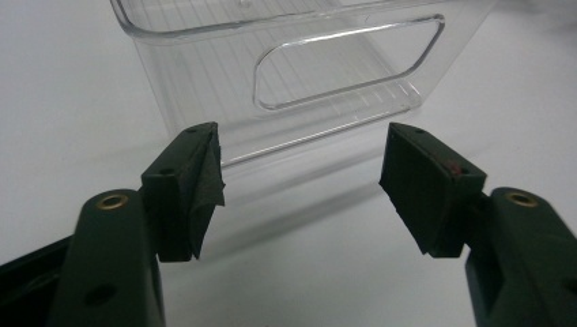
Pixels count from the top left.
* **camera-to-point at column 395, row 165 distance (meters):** 0.100
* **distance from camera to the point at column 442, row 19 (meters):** 0.126
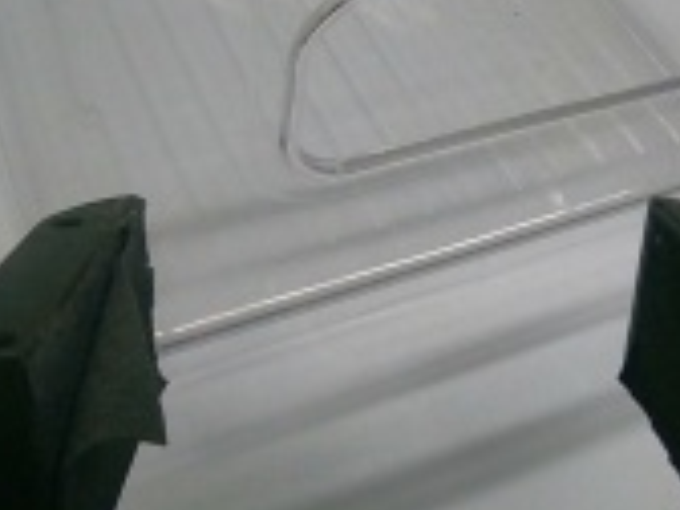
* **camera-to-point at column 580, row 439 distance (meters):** 0.153
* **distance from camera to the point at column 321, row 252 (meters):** 0.168
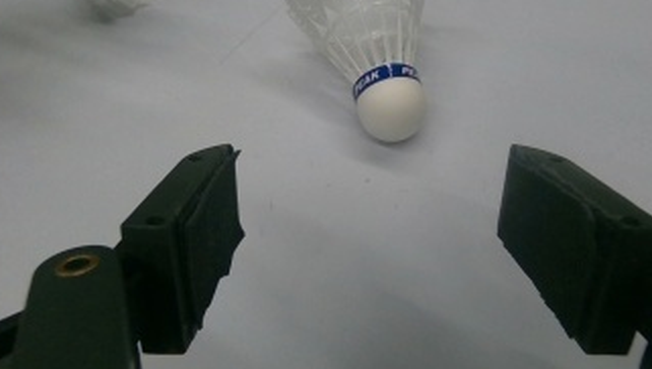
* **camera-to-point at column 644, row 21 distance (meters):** 0.200
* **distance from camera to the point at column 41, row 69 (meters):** 0.231
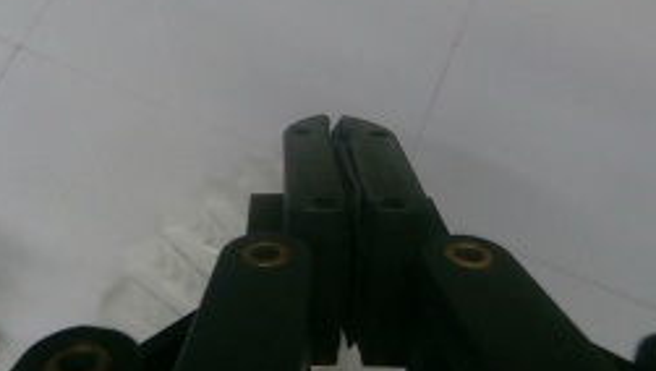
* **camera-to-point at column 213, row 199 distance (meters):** 0.156
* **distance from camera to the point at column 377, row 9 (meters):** 0.172
